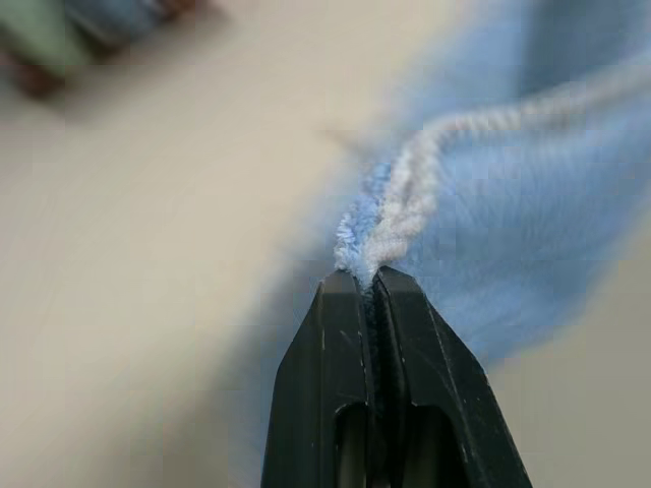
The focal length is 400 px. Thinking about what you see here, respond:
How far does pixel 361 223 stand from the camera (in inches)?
3.78

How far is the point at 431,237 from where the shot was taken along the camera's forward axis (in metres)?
0.10

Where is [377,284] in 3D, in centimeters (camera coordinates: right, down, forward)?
(1.1, 0.8, 8.2)

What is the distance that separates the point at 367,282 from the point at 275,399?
34mm

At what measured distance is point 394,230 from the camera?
9.7cm

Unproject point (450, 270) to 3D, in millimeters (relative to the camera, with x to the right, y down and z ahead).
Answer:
(33, 7, 107)

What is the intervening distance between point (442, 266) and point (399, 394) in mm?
52

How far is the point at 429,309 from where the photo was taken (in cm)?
7.3

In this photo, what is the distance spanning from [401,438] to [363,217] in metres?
0.05

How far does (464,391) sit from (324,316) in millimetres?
25

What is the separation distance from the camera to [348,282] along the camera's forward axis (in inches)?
3.18

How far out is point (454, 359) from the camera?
6.5 cm

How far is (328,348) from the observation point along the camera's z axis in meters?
0.06

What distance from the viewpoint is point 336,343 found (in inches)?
2.58
